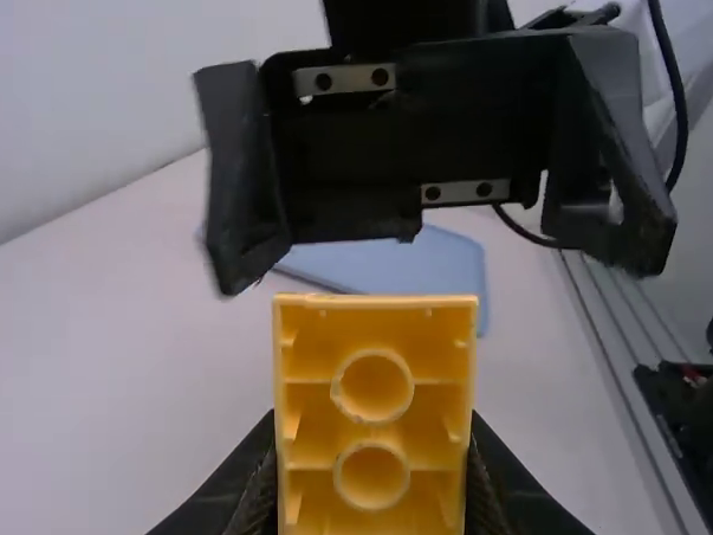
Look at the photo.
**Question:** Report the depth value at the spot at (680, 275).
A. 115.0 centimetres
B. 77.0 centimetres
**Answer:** B. 77.0 centimetres

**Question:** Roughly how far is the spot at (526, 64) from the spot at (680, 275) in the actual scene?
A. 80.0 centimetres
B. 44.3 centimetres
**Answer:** A. 80.0 centimetres

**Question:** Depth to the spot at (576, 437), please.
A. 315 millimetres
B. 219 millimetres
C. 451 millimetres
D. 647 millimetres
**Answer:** C. 451 millimetres

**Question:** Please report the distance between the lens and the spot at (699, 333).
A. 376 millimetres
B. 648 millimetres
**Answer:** B. 648 millimetres

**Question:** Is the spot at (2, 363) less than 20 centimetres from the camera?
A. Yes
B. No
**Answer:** B. No

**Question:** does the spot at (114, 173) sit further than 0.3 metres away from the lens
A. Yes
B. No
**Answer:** A. Yes

